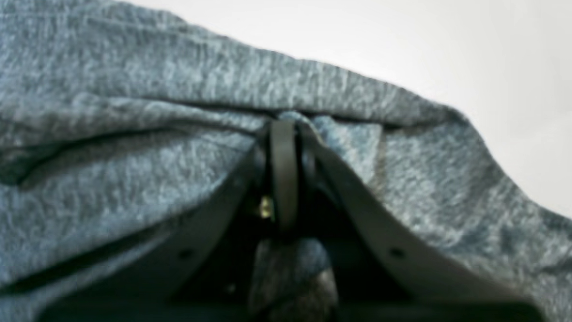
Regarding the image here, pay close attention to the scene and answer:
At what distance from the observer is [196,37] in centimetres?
11.2

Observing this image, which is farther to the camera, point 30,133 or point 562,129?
point 562,129

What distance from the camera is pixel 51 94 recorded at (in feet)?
0.34

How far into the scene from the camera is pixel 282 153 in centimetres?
9.5

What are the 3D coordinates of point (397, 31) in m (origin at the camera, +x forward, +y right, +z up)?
(0.137, 0.059, 0.068)

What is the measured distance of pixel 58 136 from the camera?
0.10 metres

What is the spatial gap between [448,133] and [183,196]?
11.9cm

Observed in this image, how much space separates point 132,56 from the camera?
4.32 inches

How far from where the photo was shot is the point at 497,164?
0.12 m

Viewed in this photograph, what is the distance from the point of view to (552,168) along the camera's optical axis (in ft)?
0.44

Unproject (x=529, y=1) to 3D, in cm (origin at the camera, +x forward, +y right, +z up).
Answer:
(15.7, 15.1, 9.9)

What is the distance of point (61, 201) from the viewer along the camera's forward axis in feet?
0.33

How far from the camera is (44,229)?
10.0 centimetres

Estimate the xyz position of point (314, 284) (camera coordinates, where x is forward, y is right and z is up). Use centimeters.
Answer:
(10.0, 1.1, -4.7)

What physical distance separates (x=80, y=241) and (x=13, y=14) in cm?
9.5

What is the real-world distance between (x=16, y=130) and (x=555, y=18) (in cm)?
28.3

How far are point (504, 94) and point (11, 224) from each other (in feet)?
0.76

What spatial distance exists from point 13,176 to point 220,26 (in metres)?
0.10

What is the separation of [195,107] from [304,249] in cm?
7.3

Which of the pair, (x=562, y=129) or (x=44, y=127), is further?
(x=562, y=129)
